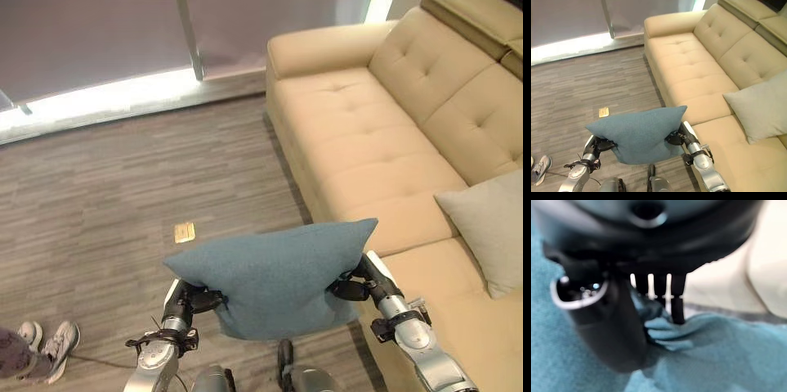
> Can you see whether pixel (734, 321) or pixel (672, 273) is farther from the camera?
pixel (734, 321)
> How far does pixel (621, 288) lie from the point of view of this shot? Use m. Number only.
0.06
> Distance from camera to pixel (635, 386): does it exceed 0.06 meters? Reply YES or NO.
YES.
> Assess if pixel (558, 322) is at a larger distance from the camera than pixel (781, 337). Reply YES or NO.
NO.
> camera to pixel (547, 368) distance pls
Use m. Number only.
0.08
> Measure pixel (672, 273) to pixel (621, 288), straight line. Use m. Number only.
0.03
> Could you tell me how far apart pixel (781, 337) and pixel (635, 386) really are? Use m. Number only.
0.13
